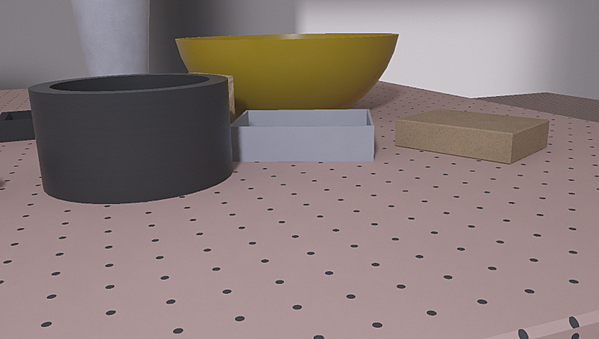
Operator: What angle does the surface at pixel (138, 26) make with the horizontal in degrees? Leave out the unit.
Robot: 84
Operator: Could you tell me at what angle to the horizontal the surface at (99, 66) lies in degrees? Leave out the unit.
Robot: 84
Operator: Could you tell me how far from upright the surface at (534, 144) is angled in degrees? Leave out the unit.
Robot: 0
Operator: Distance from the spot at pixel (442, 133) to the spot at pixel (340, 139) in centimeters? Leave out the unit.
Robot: 6
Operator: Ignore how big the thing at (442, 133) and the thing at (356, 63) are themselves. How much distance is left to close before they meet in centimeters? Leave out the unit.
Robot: 6
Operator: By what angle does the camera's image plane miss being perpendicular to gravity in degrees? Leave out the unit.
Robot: 75
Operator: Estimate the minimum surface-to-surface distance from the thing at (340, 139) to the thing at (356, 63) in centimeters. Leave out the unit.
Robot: 3
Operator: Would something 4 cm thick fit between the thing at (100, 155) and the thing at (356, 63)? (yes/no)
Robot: Yes.
